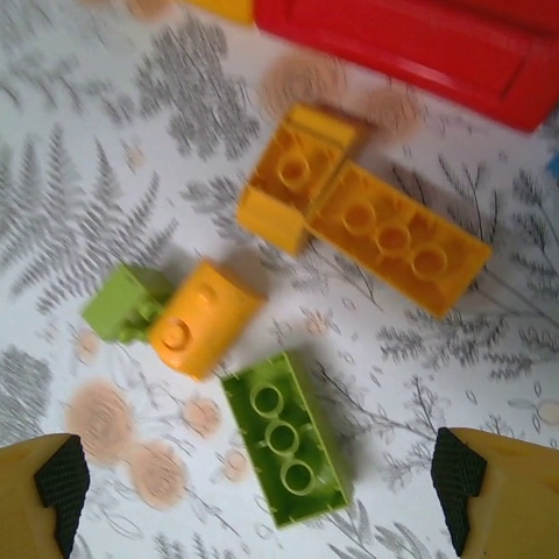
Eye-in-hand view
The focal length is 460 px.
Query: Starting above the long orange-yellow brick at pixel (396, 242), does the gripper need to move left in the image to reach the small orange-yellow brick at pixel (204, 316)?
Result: yes
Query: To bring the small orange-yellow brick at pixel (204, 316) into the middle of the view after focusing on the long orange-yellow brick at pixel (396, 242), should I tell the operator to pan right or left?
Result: left
